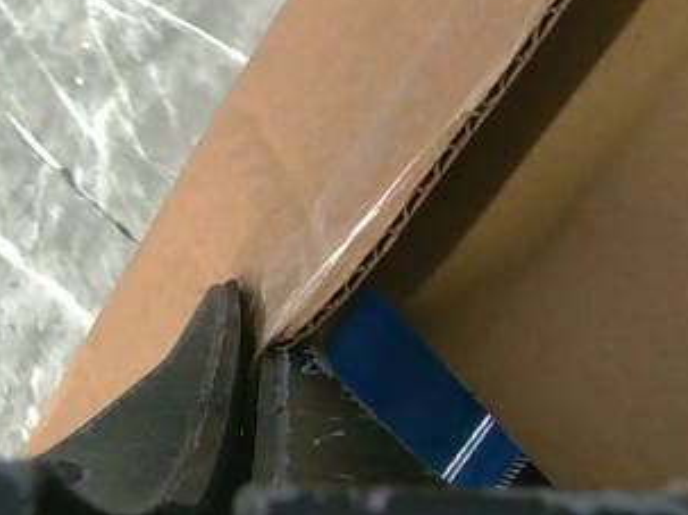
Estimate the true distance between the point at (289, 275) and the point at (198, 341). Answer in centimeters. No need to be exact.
Around 2 centimetres.
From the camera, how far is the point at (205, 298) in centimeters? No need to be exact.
Around 14 centimetres.
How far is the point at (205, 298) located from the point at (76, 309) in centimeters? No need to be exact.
About 20 centimetres, straight-line.
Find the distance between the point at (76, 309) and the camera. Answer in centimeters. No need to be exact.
Looks like 32 centimetres.
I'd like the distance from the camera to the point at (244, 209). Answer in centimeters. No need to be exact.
Somewhere near 14 centimetres.
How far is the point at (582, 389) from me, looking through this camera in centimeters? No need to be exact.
The camera is 12 centimetres from the point at (582, 389).
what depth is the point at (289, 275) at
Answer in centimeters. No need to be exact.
Looks like 13 centimetres.
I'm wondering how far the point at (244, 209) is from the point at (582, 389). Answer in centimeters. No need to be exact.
roughly 6 centimetres
